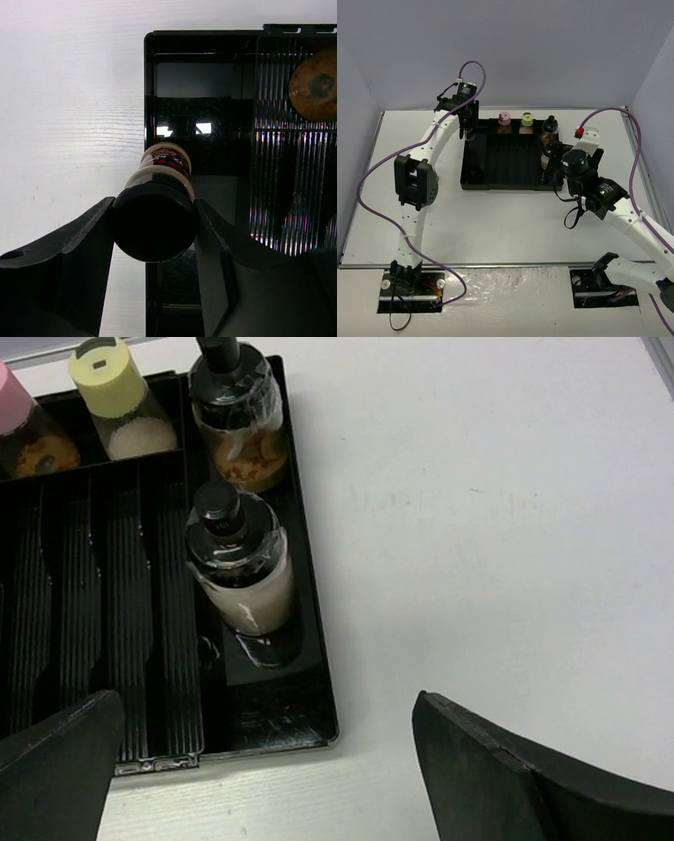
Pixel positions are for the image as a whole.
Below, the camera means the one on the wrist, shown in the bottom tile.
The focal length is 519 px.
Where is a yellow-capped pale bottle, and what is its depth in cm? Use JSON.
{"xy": [116, 396], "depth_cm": 37.4}
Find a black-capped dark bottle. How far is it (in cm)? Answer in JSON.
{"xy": [232, 404], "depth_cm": 34.5}
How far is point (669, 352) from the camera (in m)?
0.455
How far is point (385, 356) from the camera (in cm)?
47.7
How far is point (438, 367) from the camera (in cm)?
46.6
